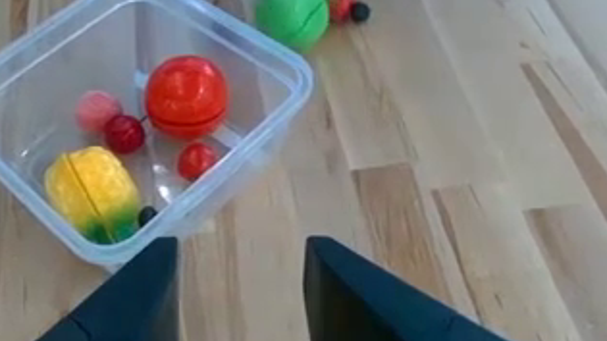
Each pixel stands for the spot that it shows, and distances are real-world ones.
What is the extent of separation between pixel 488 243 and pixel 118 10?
273 millimetres

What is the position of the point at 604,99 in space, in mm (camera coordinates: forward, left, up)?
(433, -186, 45)

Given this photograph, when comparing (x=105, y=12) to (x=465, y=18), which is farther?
(x=465, y=18)

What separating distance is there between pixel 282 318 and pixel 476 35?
0.24 metres

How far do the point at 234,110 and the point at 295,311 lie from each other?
0.466 ft

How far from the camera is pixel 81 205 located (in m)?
0.34

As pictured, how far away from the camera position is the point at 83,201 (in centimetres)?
34.0

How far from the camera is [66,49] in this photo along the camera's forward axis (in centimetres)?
38.9

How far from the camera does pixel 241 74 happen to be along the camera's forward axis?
1.308 ft

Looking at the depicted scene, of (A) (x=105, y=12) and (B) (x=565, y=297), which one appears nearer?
(B) (x=565, y=297)

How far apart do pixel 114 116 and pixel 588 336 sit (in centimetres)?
29.4

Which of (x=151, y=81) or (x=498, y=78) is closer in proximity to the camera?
(x=151, y=81)

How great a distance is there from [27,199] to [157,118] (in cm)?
10.6

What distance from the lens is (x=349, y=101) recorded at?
426 mm

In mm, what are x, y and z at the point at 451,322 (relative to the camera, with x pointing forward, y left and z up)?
(77, -17, -18)

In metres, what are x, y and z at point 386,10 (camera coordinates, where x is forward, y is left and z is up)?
(0.484, -0.059, 0.120)

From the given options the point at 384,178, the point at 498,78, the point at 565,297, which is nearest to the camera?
the point at 565,297

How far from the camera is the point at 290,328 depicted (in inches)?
13.42

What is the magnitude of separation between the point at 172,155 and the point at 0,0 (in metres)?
0.24

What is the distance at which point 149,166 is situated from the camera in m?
0.39

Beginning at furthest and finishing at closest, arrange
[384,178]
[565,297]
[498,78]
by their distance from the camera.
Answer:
[498,78] > [384,178] > [565,297]

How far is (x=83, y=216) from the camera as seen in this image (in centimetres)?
34.0

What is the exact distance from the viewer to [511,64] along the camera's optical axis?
1.461ft
